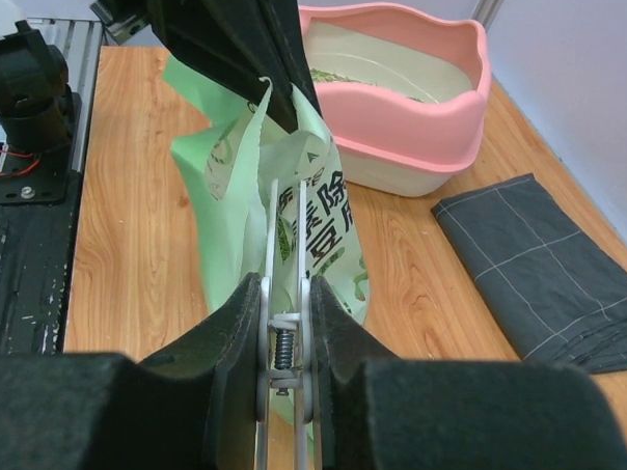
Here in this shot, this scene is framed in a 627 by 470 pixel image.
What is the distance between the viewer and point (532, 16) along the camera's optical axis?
717 mm

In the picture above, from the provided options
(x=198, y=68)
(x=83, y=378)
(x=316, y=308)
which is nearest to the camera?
(x=83, y=378)

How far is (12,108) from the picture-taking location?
1.325ft

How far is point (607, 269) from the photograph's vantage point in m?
0.49

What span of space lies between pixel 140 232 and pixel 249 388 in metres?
0.40

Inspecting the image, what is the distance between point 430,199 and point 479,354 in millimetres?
217

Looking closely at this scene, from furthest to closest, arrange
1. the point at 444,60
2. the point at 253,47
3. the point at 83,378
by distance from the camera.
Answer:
the point at 444,60
the point at 253,47
the point at 83,378

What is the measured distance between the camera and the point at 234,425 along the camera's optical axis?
0.227 ft

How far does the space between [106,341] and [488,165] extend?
1.860ft

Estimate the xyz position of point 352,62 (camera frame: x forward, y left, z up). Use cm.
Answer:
(66.8, -6.5, 28.6)

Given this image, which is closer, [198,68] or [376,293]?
[198,68]

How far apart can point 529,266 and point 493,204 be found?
96 mm

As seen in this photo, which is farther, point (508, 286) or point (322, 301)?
point (508, 286)

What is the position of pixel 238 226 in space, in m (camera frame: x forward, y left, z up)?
(0.158, 0.029, 0.003)

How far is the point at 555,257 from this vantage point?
19.58 inches

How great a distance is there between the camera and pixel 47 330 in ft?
1.22

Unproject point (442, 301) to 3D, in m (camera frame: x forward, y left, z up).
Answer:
(0.463, -0.147, -0.076)

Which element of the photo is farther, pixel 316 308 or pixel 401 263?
pixel 401 263

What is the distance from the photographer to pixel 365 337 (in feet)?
0.29

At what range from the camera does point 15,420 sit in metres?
0.03

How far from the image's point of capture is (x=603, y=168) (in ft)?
2.02

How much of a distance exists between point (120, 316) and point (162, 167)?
20.7cm

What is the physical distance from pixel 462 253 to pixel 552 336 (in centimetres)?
13.0
